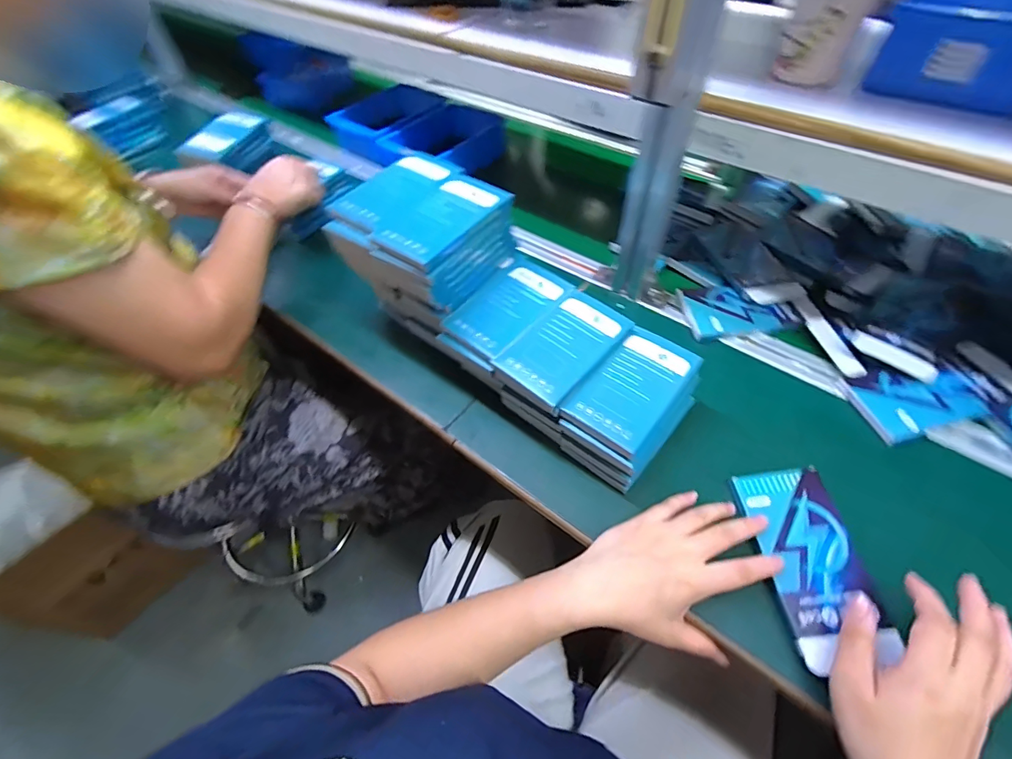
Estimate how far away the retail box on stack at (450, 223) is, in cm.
44.8
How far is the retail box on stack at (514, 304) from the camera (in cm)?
47.8
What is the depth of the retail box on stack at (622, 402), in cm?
42.0
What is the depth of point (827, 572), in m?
0.363
